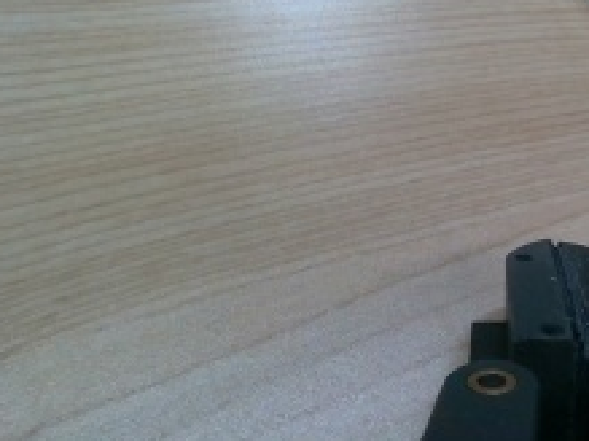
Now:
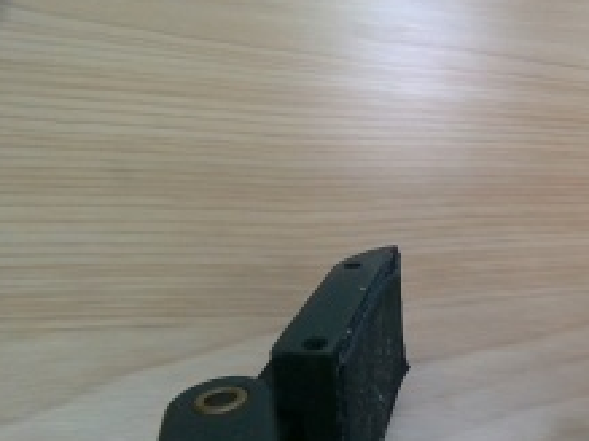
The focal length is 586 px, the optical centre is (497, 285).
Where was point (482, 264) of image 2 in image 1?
[215, 241]
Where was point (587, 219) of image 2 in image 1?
[365, 153]
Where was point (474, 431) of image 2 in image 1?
out of view
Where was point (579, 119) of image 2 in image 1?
[355, 22]
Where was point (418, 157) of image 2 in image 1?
[120, 110]
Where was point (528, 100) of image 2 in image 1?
[282, 8]
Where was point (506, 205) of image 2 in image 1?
[250, 155]
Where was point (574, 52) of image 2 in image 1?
out of view
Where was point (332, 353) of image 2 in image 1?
on the gripper
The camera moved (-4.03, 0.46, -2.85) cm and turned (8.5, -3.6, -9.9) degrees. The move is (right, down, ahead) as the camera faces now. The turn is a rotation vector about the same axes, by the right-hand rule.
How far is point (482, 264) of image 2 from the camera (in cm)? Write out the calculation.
In image 1: (215, 241)
Lens distortion: small
With the camera's turn undone = (215, 241) rotated by (-8.5, 3.6, 9.9) degrees = (264, 284)
Disparity in x = 264 - 482 = -218 px
Pixels from centre = 264 - 497 = -233 px
Depth = (focal length × move right - pixels from centre × move ahead) / disparity = (586 × (-4.03) - (-233) × (-2.85)) / (-218) = (-2361.58 - 664.05) / (-218) = -3025.63 / (-218) = 13.9 cm
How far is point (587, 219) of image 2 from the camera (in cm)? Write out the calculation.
In image 1: (365, 153)
Lens distortion: small
With the camera's turn undone = (365, 153) rotated by (-8.5, 3.6, 9.9) degrees = (422, 226)
Disparity in x = 422 - 587 = -165 px
Pixels from centre = 422 - 497 = -75 px
Depth = (focal length × move right - pixels from centre × move ahead) / disparity = (586 × (-4.03) - (-75) × (-2.85)) / (-165) = (-2361.58 - 213.75) / (-165) = -2575.33 / (-165) = 15.6 cm
